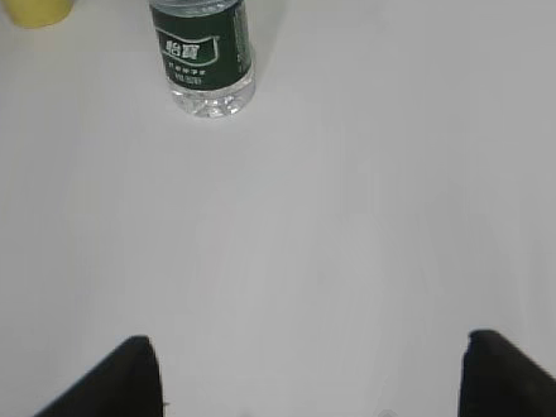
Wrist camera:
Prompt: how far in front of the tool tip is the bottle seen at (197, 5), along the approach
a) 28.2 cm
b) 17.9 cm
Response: a

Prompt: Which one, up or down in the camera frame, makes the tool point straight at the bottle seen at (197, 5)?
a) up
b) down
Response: a

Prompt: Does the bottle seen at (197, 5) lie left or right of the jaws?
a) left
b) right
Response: a

